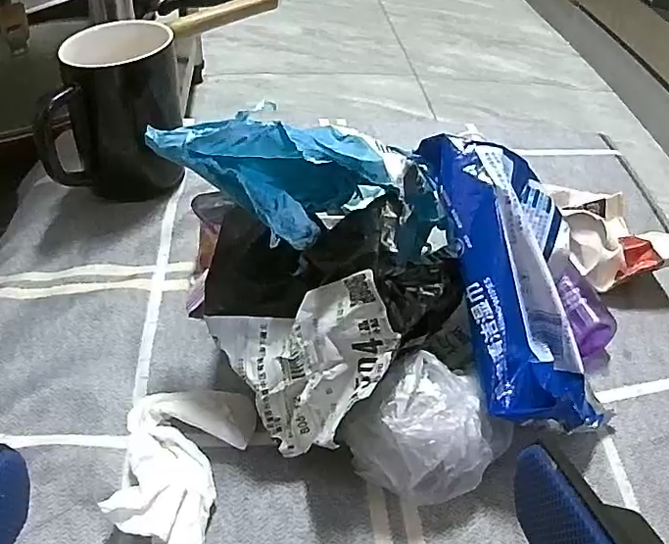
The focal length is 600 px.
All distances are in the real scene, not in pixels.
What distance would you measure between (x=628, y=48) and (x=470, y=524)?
1.122 m

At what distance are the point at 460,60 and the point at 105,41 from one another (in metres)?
0.950

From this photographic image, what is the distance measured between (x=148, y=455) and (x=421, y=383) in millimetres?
123

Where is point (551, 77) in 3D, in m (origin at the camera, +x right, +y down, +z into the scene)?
(0.461, -0.403, 1.159)

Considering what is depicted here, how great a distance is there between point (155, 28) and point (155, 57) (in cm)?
4.7

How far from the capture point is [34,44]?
637mm

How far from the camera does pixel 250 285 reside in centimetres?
26.9

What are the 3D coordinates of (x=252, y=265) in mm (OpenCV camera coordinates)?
(-38, -3, 276)

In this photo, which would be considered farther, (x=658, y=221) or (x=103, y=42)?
(x=658, y=221)

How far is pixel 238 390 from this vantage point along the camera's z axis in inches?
12.02

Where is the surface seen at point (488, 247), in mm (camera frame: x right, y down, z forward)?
(68, -11, 261)

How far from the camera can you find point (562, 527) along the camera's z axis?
0.092 meters

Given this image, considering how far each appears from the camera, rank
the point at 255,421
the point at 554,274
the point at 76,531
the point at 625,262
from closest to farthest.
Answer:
1. the point at 76,531
2. the point at 255,421
3. the point at 554,274
4. the point at 625,262

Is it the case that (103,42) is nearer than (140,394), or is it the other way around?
(140,394)

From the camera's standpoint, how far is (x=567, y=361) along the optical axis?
264mm

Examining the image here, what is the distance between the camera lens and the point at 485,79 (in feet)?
3.656

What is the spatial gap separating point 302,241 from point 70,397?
150 mm

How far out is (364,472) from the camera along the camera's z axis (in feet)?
0.848

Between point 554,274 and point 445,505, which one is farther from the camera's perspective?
point 554,274

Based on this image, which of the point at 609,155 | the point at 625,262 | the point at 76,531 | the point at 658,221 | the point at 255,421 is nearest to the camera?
the point at 76,531

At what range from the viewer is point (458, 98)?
1.048 m

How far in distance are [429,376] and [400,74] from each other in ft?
3.143

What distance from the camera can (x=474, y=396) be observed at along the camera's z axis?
25.0 centimetres
